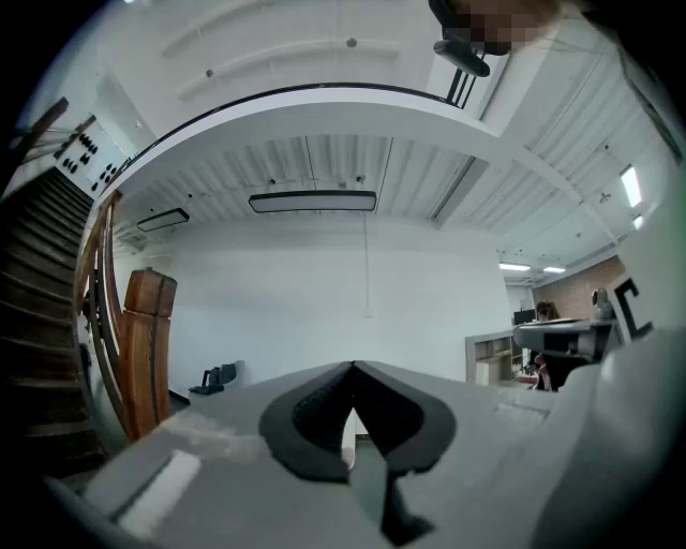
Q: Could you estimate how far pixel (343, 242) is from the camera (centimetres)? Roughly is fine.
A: Roughly 179 centimetres.
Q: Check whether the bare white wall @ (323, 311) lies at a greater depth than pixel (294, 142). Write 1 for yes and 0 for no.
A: 1
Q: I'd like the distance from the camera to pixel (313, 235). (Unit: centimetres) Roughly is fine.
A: Roughly 181 centimetres.
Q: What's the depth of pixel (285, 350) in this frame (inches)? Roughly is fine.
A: Roughly 56 inches.
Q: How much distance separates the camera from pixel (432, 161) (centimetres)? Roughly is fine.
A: Roughly 115 centimetres.
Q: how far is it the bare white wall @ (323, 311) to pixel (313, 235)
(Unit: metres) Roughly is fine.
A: Roughly 0.88 metres.
